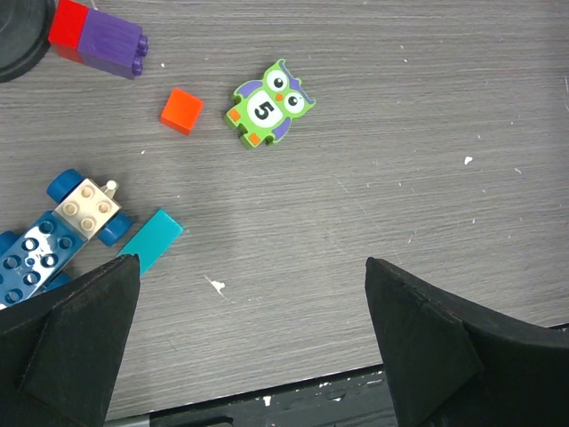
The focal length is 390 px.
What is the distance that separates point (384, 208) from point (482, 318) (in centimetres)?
29.3

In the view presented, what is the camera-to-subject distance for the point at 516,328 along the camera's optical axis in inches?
3.18

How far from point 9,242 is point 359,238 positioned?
0.287 metres

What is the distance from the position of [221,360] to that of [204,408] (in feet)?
0.145

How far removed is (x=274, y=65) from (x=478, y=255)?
28.3cm

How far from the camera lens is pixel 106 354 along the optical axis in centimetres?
11.3

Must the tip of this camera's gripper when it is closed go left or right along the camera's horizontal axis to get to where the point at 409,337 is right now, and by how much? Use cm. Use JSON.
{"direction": "right", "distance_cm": 4.7}

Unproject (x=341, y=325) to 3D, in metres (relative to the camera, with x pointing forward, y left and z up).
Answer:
(0.365, -0.053, -0.105)

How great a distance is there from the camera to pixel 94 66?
11.28 inches

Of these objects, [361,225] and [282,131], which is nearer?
[282,131]

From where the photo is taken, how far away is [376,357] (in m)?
0.378

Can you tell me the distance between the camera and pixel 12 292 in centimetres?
23.5

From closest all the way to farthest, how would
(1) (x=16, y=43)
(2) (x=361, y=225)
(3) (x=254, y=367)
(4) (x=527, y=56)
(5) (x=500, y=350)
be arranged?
(5) (x=500, y=350) → (1) (x=16, y=43) → (3) (x=254, y=367) → (2) (x=361, y=225) → (4) (x=527, y=56)

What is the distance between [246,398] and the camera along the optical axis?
34.0 cm

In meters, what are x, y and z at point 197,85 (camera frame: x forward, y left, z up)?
(0.316, 0.073, 0.106)

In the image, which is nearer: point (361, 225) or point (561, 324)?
point (361, 225)

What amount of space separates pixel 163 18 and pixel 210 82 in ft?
0.204

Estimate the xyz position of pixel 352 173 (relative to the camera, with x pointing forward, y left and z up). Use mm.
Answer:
(363, -62, 38)

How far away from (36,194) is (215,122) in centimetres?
15.2

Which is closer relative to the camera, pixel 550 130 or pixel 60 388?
pixel 60 388

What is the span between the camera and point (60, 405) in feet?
0.282

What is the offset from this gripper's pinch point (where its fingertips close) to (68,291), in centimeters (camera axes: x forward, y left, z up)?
(-5.0, 4.5, -0.2)

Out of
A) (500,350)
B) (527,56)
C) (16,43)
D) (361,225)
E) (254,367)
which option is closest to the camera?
(500,350)

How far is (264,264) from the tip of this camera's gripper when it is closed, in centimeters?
19.3

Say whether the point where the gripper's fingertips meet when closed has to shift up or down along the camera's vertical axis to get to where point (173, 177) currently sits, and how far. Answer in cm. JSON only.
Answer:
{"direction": "up", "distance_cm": 4.9}

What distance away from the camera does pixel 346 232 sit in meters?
0.363

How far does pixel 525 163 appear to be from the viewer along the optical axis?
0.426 meters
